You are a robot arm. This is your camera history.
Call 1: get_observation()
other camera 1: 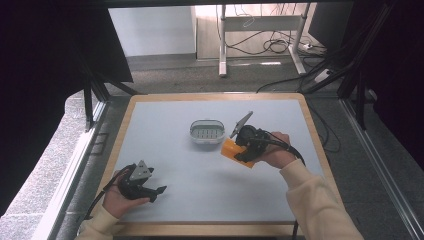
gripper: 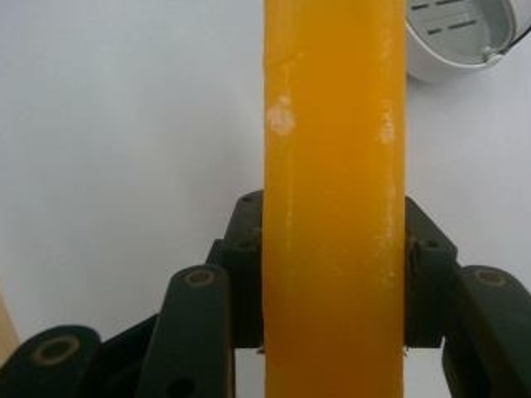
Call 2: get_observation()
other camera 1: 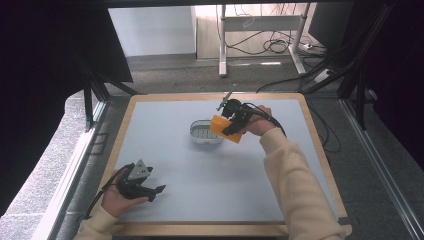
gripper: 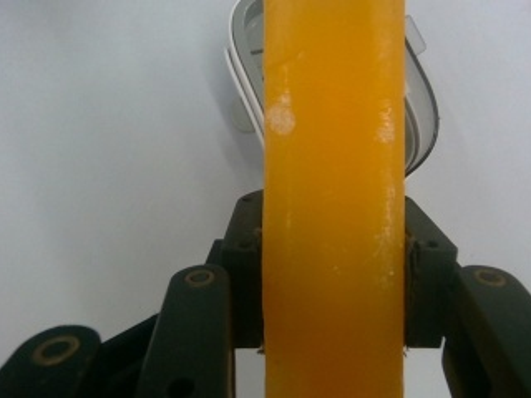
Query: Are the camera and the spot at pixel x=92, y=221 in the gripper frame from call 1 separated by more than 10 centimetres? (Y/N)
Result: Y
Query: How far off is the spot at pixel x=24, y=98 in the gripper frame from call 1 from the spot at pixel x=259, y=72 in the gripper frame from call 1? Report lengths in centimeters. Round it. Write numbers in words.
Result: Fourteen centimetres
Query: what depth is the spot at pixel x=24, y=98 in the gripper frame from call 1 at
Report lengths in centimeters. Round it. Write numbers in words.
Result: Twenty-three centimetres
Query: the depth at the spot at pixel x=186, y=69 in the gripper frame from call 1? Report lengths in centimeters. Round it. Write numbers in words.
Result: Twenty-three centimetres
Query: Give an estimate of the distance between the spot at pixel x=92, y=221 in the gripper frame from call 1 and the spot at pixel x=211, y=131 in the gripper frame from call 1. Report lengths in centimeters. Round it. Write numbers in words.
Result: Nine centimetres
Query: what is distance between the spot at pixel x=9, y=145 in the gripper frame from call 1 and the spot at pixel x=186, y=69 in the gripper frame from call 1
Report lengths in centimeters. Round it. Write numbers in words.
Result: Eleven centimetres
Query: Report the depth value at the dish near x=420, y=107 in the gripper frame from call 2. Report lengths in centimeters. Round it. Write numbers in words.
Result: Sixteen centimetres
